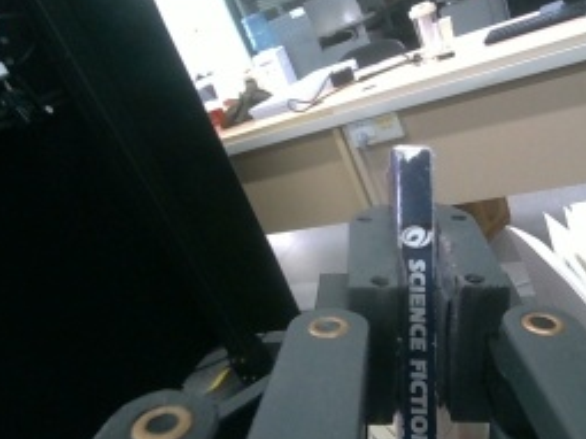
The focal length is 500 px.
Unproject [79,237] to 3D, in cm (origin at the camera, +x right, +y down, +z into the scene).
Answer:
(-55.0, 4.7, 139.1)

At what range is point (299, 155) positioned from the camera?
1660 millimetres

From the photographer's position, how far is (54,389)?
1.303 metres

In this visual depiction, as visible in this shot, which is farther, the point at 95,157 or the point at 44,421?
the point at 95,157

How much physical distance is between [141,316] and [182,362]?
22.6 cm

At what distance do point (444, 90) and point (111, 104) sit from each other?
88.1 centimetres

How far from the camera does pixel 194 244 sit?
1.518 meters

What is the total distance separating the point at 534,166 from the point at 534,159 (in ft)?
0.071

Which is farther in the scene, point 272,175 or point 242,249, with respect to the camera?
point 272,175

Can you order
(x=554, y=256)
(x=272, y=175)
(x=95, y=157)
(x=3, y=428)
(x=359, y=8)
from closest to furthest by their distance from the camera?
(x=554, y=256) → (x=3, y=428) → (x=95, y=157) → (x=272, y=175) → (x=359, y=8)

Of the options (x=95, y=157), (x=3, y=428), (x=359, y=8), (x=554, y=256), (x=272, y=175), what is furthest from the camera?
(x=359, y=8)

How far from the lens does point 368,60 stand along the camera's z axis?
197.7cm

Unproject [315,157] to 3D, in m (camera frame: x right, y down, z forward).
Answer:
(0.079, -0.202, 1.636)

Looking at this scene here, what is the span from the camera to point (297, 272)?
2.216m

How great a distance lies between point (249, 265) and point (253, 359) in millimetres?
342

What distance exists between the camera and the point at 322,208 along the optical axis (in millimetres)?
1736

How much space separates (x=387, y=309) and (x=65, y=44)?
1405 mm

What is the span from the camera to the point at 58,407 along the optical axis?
1.308 meters

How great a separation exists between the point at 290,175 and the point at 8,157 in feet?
2.615

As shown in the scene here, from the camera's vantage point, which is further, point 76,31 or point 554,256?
point 76,31

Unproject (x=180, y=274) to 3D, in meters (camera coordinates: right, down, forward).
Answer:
(-0.343, 0.171, 1.621)

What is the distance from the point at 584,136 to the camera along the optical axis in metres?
1.219

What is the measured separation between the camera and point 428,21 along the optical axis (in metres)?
1.487
